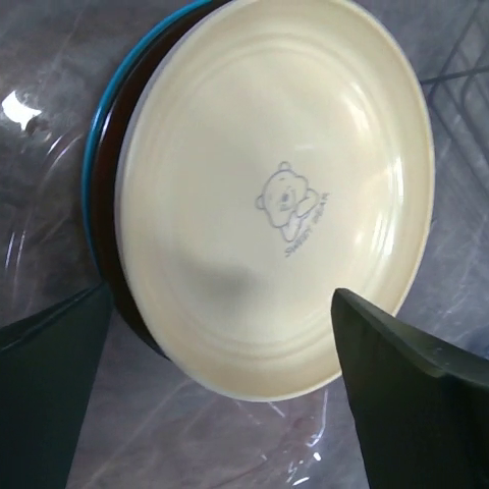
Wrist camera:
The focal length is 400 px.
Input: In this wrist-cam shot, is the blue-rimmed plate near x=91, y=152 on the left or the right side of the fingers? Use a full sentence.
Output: In this image, the blue-rimmed plate near x=91, y=152 sits on the gripper's left.
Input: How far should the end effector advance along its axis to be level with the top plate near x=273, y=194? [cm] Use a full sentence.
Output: Moving straight along its axis, the tool tip reaches the level of the top plate near x=273, y=194 after 7.5 cm.
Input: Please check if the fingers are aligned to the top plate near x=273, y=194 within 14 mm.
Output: No
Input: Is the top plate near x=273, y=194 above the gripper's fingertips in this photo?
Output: Yes.
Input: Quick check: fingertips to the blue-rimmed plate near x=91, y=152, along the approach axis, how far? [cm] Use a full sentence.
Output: Depth-wise, along the approach, the blue-rimmed plate near x=91, y=152 lies in front of the fingers by 5.7 cm.
